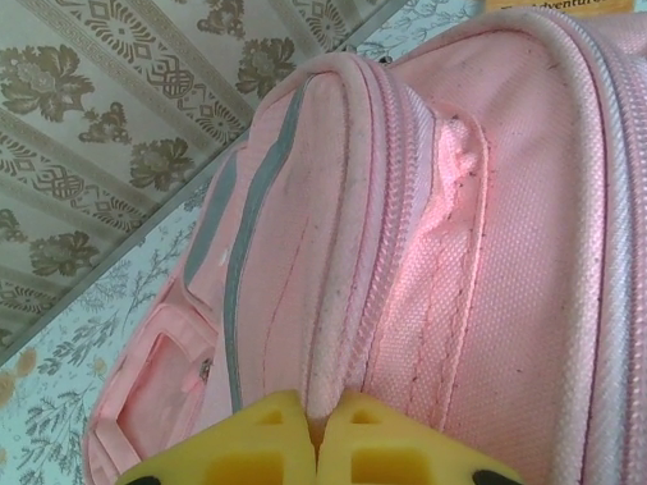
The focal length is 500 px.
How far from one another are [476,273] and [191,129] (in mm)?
430

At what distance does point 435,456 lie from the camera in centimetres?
6.8

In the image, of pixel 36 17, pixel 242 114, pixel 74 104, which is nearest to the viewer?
pixel 36 17

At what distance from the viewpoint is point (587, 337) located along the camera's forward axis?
8.2 centimetres

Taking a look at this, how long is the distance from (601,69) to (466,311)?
55mm

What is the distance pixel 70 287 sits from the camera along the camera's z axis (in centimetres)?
54.2

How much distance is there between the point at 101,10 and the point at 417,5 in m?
0.273

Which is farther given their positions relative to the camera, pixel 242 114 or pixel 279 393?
pixel 242 114

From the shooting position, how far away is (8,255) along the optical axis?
0.469 meters

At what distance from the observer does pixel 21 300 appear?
20.37 inches

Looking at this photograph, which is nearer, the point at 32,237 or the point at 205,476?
the point at 205,476

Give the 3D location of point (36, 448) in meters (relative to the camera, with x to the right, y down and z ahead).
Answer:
(-0.272, 0.195, 0.461)

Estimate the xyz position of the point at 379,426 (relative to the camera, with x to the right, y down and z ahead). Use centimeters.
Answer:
(0.8, 2.8, 7.7)

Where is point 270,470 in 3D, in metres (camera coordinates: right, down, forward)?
(-0.008, 0.033, 0.072)

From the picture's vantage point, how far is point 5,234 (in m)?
0.451

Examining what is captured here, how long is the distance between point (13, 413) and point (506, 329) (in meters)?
0.549

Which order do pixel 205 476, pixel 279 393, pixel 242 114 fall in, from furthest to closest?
pixel 242 114 → pixel 279 393 → pixel 205 476

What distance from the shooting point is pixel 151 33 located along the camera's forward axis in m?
0.392

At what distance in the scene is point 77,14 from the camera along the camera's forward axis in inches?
13.93

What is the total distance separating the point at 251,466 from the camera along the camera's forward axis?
0.236ft

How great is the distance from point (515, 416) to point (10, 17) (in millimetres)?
396

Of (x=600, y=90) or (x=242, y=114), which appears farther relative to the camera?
(x=242, y=114)
